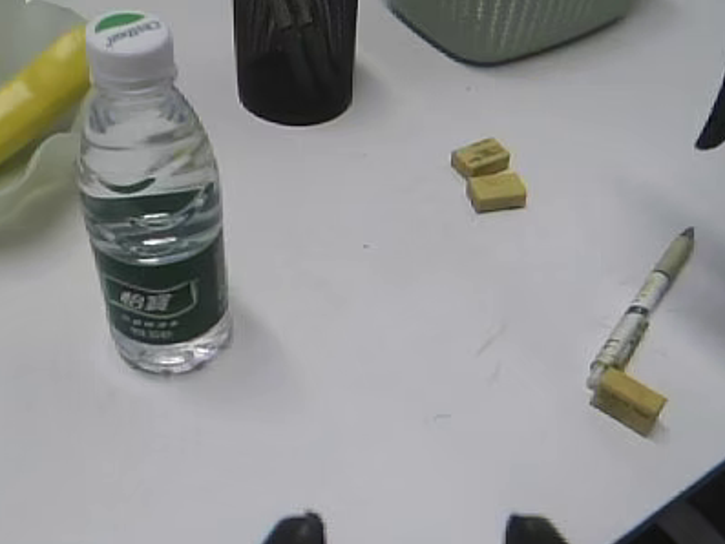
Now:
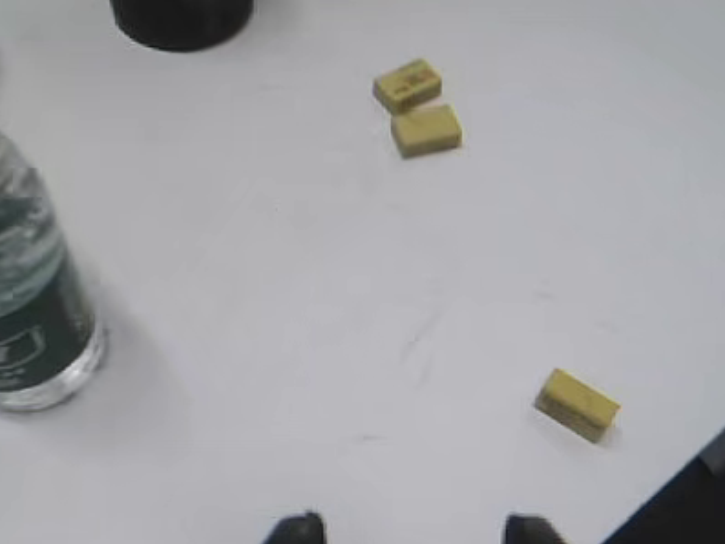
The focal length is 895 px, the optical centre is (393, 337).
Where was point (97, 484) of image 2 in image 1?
[215, 435]
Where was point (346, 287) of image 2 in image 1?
[428, 302]
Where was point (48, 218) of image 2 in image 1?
[216, 193]
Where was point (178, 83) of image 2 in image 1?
[291, 148]
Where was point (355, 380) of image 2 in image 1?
[435, 372]
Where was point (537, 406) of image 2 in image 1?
[593, 403]
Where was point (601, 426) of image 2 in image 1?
[651, 416]
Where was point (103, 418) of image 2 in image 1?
[221, 386]
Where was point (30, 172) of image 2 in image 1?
[205, 155]
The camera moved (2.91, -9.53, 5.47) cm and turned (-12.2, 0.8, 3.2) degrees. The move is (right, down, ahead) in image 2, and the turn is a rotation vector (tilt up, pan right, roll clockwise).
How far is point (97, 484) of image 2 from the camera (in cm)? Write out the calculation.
Same point in image 1: (215, 435)
Lens distortion: small
Without the rotation = (215, 435) rotated by (12.2, -0.8, -3.2) degrees = (203, 254)
Disparity in y = 254 - 484 = -230 px
Pixels from centre = 254 - 337 = -83 px
Depth = (focal length * move down - pixels from centre * move ahead) / disparity = (895 * (-9.53) - (-83) * 5.47) / (-230) = (-8529.35 - (-454.01)) / (-230) = -8075.34 / (-230) = 35.1 cm
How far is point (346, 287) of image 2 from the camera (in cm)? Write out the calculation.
Same point in image 1: (428, 302)
Lens distortion: small
Without the rotation = (428, 302) rotated by (12.2, -0.8, -3.2) degrees = (409, 105)
Disparity in y = 105 - 287 = -182 px
Pixels from centre = 105 - 337 = -232 px
Depth = (focal length * move down - pixels from centre * move ahead) / disparity = (895 * (-9.53) - (-232) * 5.47) / (-182) = (-8529.35 - (-1269.04)) / (-182) = -7260.31 / (-182) = 39.9 cm
